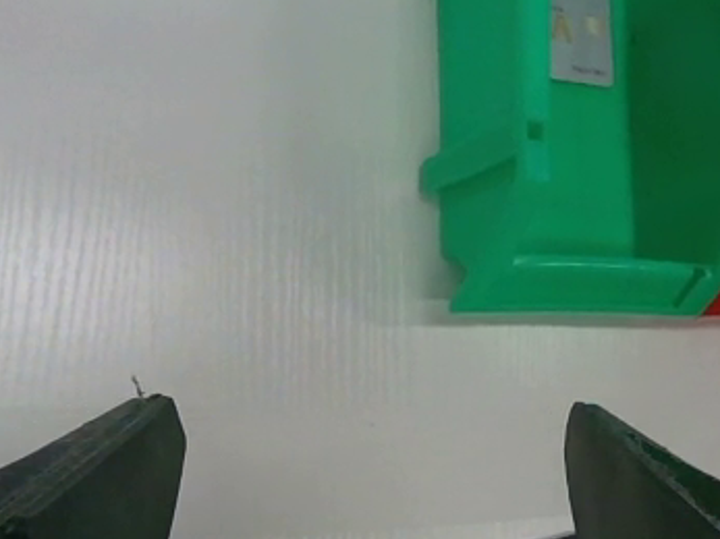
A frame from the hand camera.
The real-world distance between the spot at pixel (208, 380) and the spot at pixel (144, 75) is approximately 0.111 metres.
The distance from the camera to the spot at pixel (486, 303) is 0.307 metres.
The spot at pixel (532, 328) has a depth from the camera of 0.345 metres.
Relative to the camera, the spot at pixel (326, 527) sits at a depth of 0.300 metres.
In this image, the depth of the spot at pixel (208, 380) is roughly 0.291 metres.
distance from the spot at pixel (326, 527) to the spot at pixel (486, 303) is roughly 0.103 metres
